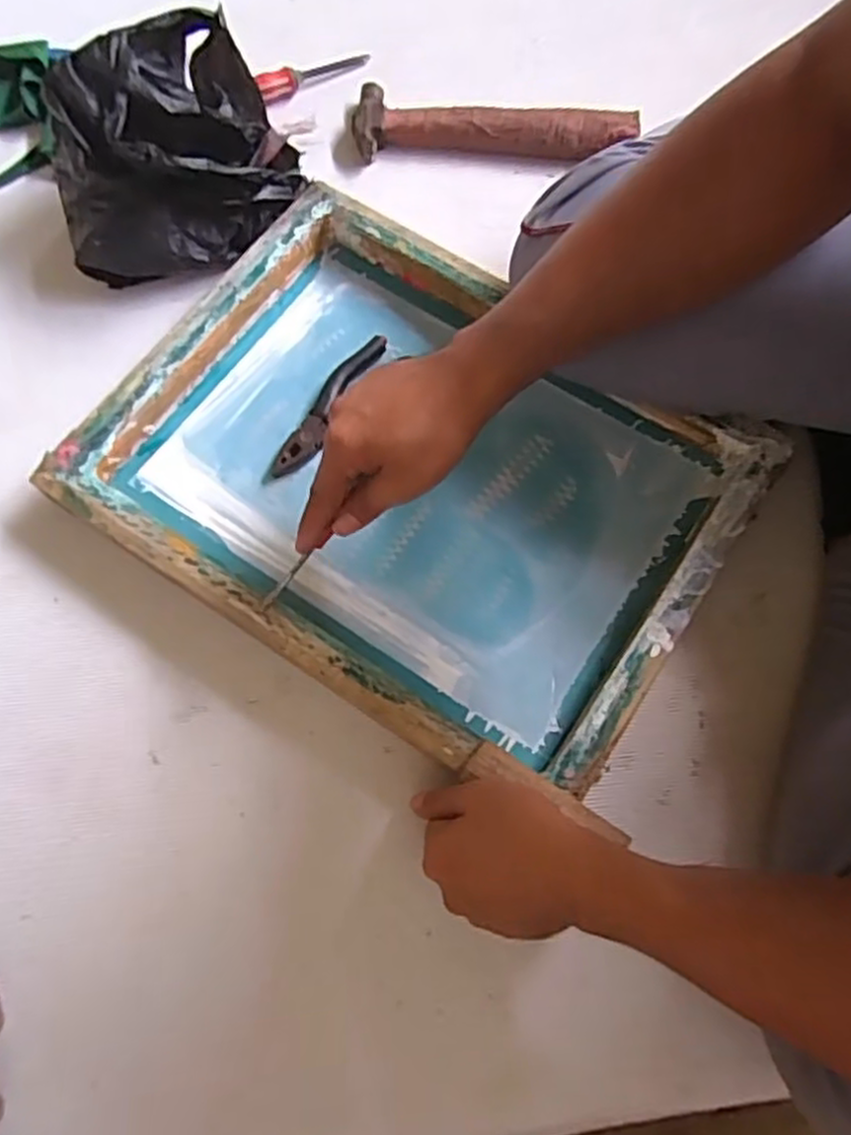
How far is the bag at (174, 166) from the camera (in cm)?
62.3
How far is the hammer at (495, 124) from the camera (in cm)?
70.8
